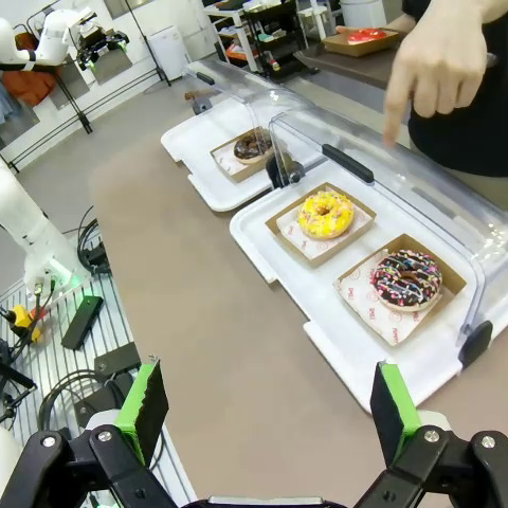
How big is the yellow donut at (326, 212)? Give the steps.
Real size: about 9.2 cm
Opposite edges: (298, 215), (352, 215)
Size in pixels = 352 - 298 = 54 px
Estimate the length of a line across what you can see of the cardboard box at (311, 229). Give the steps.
Real size: about 14.5 cm
Opposite edges: (287, 248), (354, 198)
Size in pixels = sqrt((354 - 287)^2 + (248 - 198)^2) = 84 px
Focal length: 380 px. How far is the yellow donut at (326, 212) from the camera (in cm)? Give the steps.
Depth = focal length * real size / size in pixels = 380 * 9.2 / 54 = 64.7 cm
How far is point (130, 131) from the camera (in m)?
3.25
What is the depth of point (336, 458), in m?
0.41
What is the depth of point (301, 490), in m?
0.40
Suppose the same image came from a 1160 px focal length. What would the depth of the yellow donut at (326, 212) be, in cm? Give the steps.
Depth = focal length * real size / size in pixels = 1160 * 9.2 / 54 = 197.6 cm
